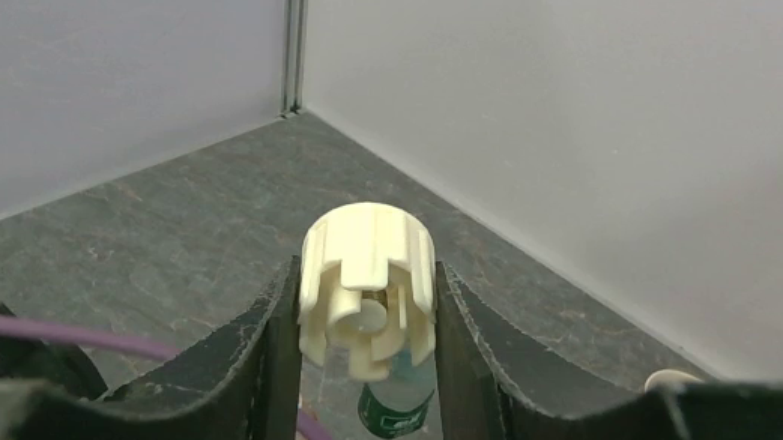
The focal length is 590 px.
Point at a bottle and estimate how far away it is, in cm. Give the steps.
Position in the image: (391, 409)
Edge pixels: (361, 393), (425, 413)
Apparent span = sqrt((425 - 361)^2 + (413 - 393)^2) = 67 px
True span: about 6.1 cm
Depth = focal length * true span / apparent span = 590 * 6.1 / 67 = 53.7 cm
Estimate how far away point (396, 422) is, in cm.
52.1
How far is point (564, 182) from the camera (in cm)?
81.8
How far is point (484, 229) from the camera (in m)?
0.904
